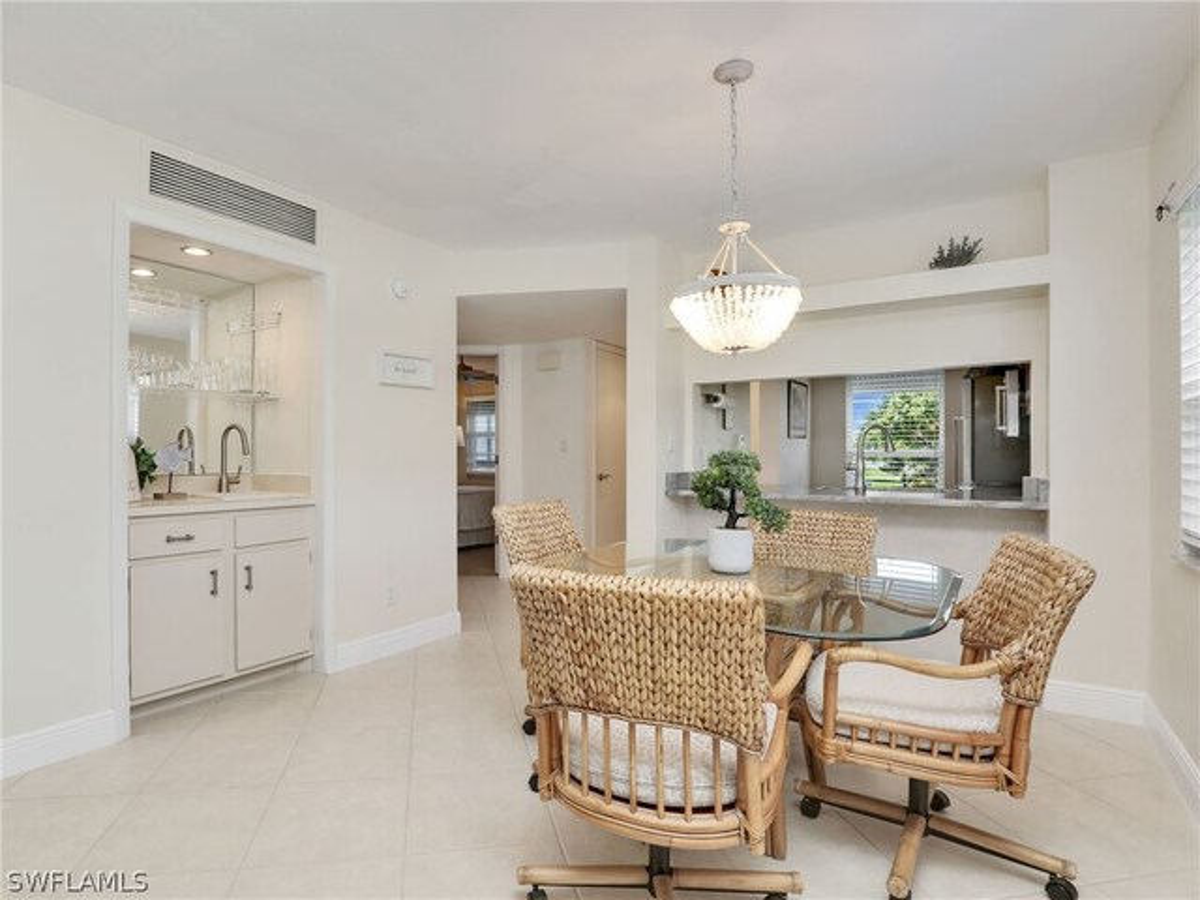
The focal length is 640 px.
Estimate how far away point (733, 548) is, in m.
2.14
